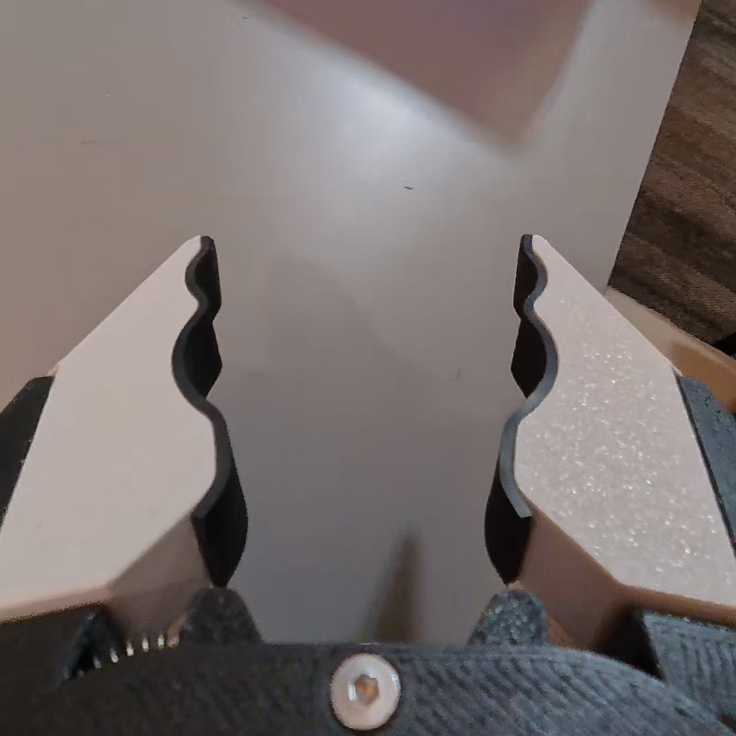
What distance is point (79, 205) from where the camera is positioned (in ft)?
0.580

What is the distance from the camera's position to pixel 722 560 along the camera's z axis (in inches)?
2.67

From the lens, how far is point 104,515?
0.238 ft

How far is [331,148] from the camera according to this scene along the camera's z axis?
20.9cm

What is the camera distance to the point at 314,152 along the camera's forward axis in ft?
0.676

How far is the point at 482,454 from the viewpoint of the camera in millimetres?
182

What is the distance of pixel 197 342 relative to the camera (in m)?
0.102

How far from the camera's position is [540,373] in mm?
99
